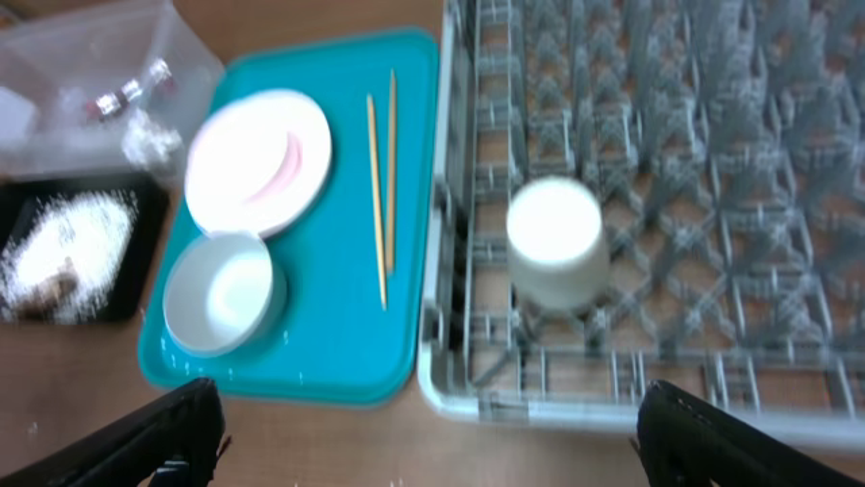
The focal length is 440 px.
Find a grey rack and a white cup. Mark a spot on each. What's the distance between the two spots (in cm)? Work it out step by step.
Grey rack: pixel (685, 102), depth ≈ 38.1 cm
White cup: pixel (557, 241), depth ≈ 25.4 cm
Difference across the image ≈ 19.4 cm
Depth difference = 38.1 − 25.4 = 12.7 cm
Total distance = √(difference across the image² + depth difference²) = √(19.4² + 12.7²) = 23.2 cm
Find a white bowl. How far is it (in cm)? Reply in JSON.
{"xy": [223, 299], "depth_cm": 45.6}
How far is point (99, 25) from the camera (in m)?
0.548
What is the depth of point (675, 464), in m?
0.083
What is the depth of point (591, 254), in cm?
25.4
